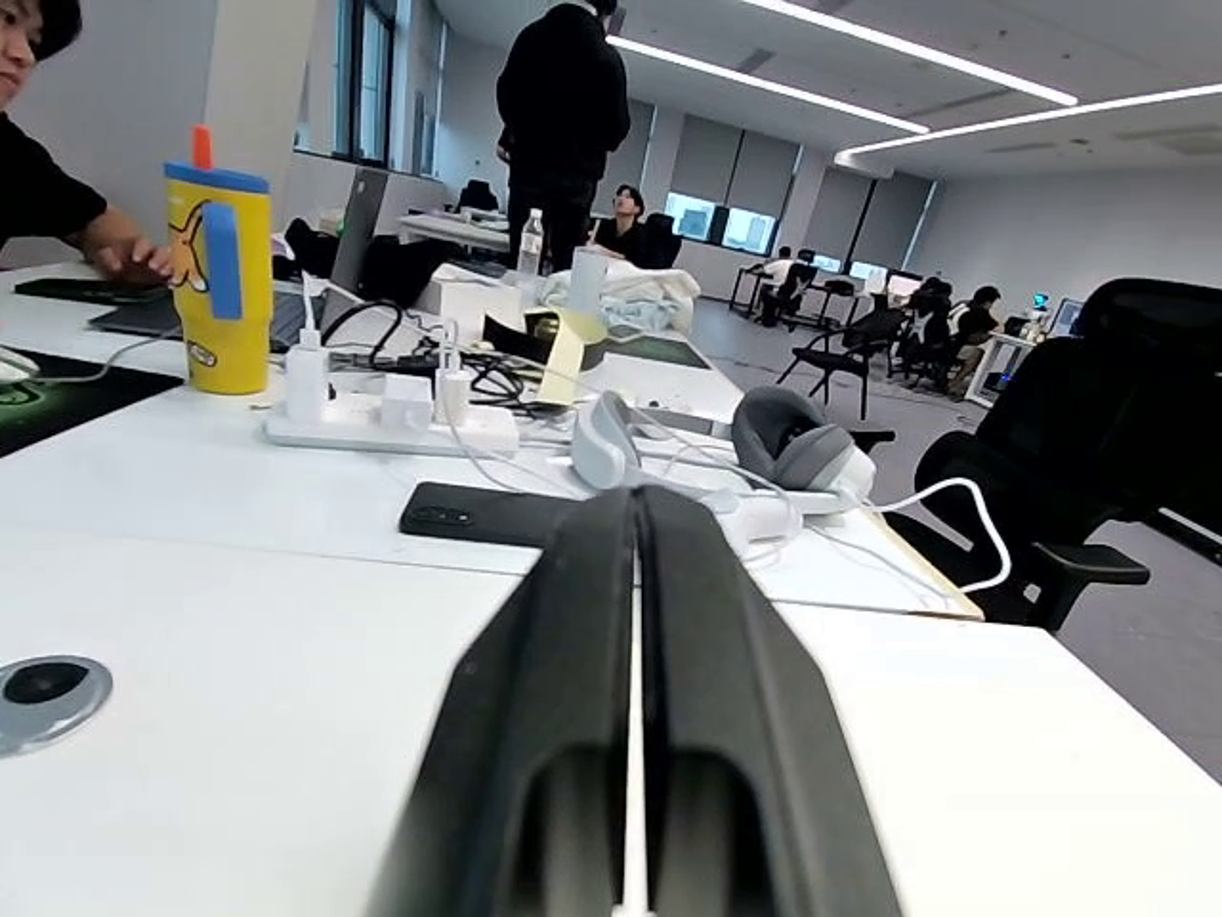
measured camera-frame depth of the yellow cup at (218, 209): 517mm
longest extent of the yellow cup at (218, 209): 209mm
